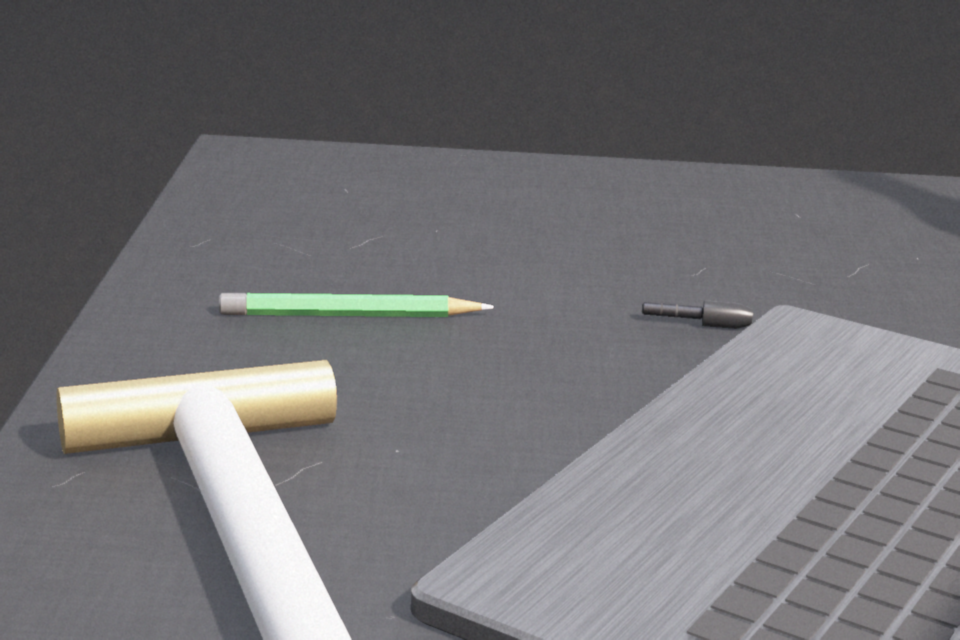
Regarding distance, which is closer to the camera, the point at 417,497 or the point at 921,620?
the point at 921,620

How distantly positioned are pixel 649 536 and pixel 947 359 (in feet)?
0.760

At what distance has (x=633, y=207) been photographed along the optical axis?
984 mm

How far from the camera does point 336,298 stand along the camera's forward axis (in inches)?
31.74

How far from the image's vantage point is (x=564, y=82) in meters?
3.874

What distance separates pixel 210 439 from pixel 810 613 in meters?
0.231

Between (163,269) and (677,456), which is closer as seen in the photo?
(677,456)

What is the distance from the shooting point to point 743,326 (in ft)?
2.677

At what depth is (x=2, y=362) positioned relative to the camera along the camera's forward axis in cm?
231.5

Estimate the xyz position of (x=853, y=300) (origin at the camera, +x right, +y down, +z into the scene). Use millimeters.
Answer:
(193, -10, 863)

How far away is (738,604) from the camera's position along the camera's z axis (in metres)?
0.563

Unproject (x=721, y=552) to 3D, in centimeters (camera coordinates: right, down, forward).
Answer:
(8.6, 8.3, 59.6)

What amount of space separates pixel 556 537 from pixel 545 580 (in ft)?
0.098

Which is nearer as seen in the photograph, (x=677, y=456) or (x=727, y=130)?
(x=677, y=456)

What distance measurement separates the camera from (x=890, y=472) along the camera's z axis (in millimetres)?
660

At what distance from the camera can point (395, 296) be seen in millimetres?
812

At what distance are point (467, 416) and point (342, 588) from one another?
0.484 ft
